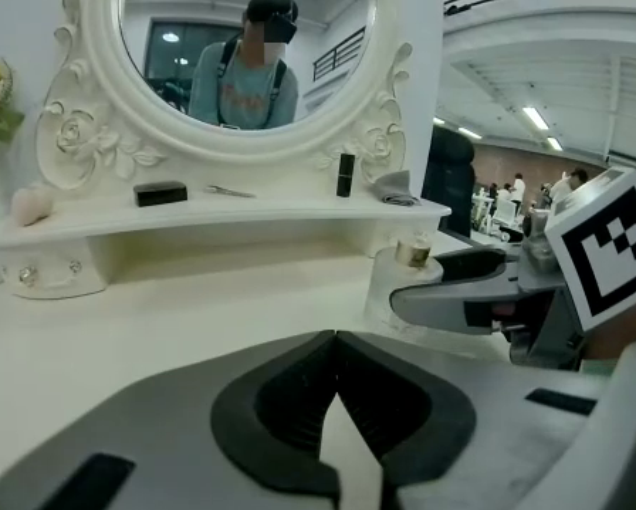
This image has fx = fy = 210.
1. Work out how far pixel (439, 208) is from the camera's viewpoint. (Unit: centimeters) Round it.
approx. 36 centimeters
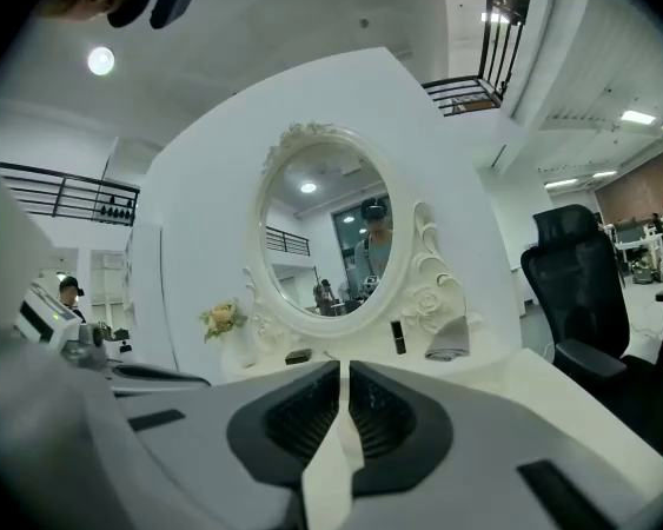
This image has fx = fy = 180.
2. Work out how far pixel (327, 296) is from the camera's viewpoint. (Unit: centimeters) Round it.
approx. 52 centimeters
